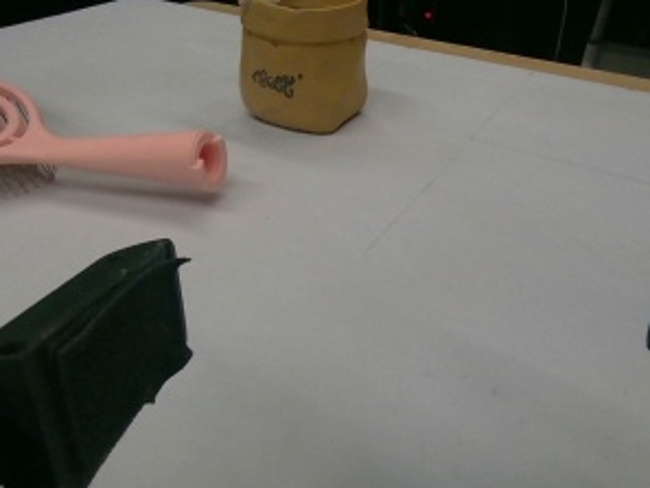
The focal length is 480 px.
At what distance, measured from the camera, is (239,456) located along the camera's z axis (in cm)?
14.7

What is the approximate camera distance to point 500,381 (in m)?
0.160

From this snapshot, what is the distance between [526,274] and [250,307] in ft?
0.385

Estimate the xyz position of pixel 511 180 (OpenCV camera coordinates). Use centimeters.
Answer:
(10.5, -3.6, 25.8)

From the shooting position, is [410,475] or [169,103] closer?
[410,475]

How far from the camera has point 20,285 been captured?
21.1 cm

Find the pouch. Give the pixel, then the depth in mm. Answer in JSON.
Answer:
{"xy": [303, 55], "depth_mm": 280}

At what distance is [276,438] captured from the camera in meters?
0.150

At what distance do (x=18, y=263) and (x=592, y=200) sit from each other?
278mm

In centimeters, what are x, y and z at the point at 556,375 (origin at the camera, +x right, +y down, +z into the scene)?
(8.2, 4.6, 16.0)

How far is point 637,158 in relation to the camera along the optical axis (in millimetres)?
270

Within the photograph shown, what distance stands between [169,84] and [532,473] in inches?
14.48

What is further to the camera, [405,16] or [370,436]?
[405,16]

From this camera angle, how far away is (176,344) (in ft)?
0.285

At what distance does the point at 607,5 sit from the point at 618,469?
1.625 meters

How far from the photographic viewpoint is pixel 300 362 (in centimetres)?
17.2

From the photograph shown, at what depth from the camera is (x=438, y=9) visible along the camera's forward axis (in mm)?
1776

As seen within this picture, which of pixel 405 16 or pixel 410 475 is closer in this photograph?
pixel 410 475
